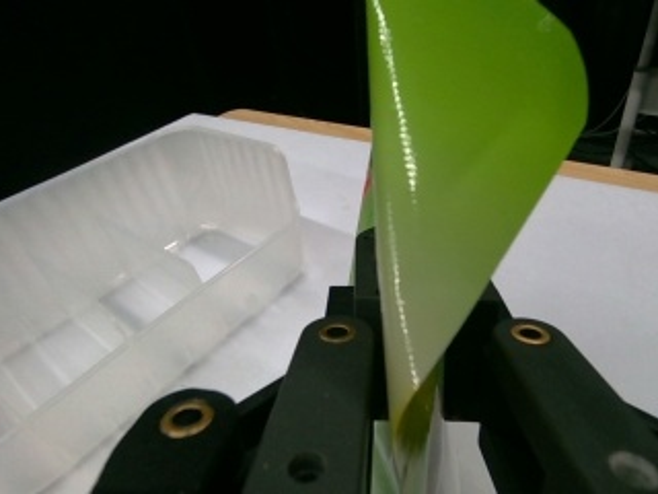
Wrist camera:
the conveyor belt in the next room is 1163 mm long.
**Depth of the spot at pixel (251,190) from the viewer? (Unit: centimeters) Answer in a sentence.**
The camera is separated from the spot at pixel (251,190) by 34.2 cm.

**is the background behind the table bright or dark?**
very dark, almost black

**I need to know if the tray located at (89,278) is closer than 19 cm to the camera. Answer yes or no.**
No

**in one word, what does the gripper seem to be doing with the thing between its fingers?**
holding

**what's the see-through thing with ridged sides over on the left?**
a clear plastic tray

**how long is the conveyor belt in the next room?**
1163 mm

